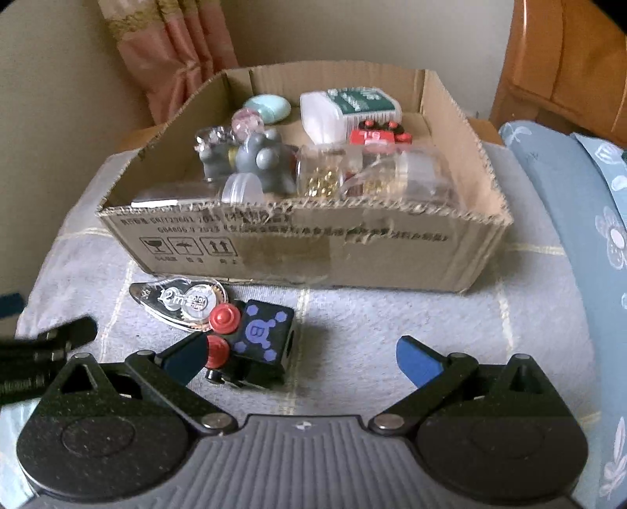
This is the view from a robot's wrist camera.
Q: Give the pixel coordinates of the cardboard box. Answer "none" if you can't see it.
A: x=298, y=247
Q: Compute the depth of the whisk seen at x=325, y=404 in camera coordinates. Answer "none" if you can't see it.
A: none
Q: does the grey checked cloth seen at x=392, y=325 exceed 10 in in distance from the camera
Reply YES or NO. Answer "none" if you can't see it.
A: NO.
